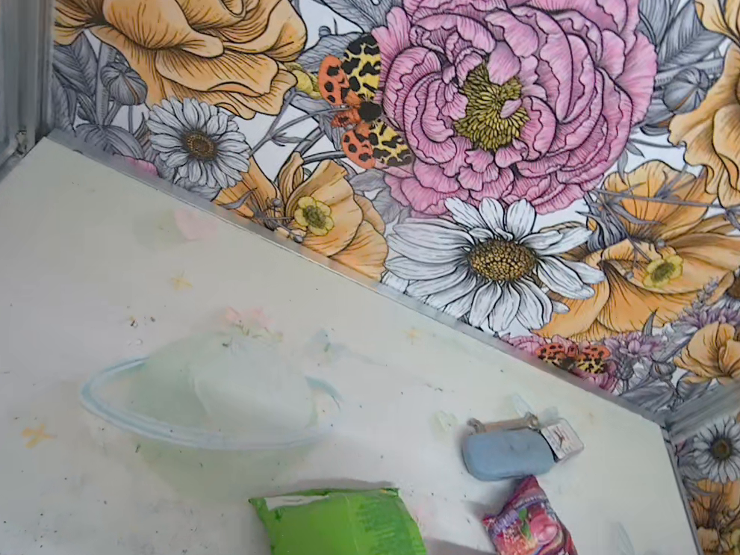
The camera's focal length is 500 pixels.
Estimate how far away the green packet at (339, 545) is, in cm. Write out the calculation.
Actual size ≈ 14.9 cm
Edge pixels: (272, 554), (419, 535)
Size in the image = sqrt((419 - 272)^2 + (554 - 535)^2) = 148 px
Depth = focal length * actual size / size in the image = 500 * 14.9 / 148 = 50.3 cm
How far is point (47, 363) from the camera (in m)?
0.483
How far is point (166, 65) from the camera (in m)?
0.596
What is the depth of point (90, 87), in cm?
61.7
